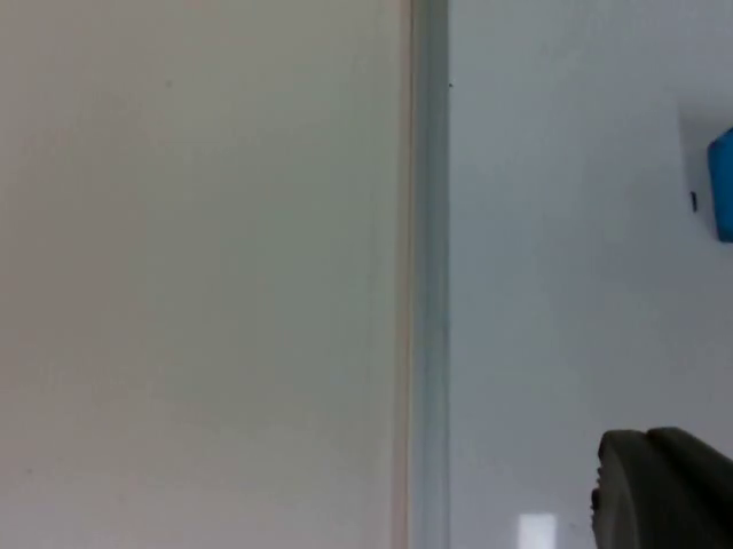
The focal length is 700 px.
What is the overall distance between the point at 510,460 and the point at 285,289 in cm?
12.2

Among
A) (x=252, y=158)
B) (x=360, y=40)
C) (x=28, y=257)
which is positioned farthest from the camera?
(x=360, y=40)

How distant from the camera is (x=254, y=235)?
31.3cm

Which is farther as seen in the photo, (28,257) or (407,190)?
(407,190)

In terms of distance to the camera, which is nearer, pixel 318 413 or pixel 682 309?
pixel 318 413

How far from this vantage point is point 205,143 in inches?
12.64

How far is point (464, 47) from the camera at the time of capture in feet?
1.161

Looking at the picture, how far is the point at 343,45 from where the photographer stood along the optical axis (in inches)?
13.58

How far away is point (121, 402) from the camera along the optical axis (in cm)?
28.5

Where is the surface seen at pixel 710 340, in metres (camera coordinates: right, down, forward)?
(0.158, 0.025, 0.330)

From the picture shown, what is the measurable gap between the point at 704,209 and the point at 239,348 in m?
0.234

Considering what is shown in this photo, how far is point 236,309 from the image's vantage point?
0.303 metres

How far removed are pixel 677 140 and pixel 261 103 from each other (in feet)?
0.679

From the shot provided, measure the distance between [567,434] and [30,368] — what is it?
22.6 cm

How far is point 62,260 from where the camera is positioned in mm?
297

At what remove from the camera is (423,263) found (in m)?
0.320

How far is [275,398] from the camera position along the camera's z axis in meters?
0.295

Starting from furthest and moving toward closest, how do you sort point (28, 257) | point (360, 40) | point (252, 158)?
point (360, 40), point (252, 158), point (28, 257)

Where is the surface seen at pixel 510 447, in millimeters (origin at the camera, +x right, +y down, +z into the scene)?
(60, 69, 303)

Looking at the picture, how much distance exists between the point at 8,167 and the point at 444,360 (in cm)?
20.6

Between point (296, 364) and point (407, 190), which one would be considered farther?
point (407, 190)

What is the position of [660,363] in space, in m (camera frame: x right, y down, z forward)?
(0.132, 0.035, 0.324)

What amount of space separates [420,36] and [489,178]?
0.268ft
